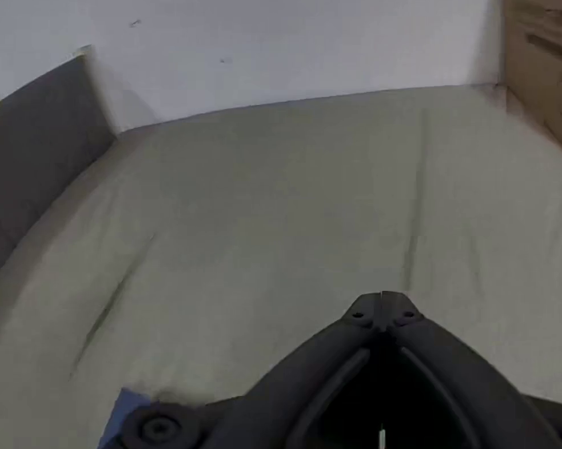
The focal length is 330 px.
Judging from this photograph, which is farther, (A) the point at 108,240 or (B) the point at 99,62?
(B) the point at 99,62

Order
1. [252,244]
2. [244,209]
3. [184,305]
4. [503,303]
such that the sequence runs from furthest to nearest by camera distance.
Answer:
[244,209]
[252,244]
[184,305]
[503,303]

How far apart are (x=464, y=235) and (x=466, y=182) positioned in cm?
14.2

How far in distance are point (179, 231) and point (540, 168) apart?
2.400 ft

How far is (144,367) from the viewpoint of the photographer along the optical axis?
1.390 feet

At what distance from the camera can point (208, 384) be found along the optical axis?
1.267 ft

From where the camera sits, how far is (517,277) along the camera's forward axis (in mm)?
356

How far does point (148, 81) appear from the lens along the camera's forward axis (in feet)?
3.634

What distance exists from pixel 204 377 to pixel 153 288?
0.656 feet

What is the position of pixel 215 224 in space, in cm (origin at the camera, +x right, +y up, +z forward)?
(-12.6, -0.2, 62.3)

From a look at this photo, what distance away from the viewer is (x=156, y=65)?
1.060 meters

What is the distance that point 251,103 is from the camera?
3.600 feet

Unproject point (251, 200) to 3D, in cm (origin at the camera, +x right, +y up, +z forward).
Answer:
(-5.9, 4.6, 65.1)

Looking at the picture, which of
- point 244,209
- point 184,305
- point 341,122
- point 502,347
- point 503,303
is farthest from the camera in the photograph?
point 341,122

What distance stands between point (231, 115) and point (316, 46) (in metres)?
0.363

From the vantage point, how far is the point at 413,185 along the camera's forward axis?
55.7 centimetres

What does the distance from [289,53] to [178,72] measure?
418 mm

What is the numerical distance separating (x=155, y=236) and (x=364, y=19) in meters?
0.832

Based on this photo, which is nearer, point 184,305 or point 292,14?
point 184,305

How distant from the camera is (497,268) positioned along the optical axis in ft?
1.238

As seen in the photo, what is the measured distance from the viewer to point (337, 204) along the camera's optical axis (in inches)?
22.60

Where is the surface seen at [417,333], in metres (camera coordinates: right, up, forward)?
(0.035, -0.032, 0.081)

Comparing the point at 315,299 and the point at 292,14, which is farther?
the point at 292,14
